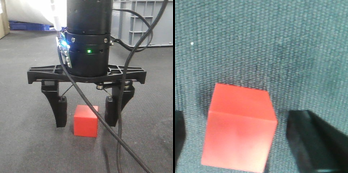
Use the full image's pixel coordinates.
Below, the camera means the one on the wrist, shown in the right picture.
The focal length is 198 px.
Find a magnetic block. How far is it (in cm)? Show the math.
Position in the image: (239, 131)
Edge pixels: (207, 123), (274, 133)
Apparent size = sqrt((274 - 207)^2 + (133 - 123)^2) = 68 px
Real size: about 3.4 cm
Depth = focal length * real size / apparent size = 198 * 3.4 / 68 = 9.9 cm
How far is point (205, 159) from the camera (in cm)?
10.9
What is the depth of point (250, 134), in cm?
9.9
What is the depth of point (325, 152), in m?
0.087
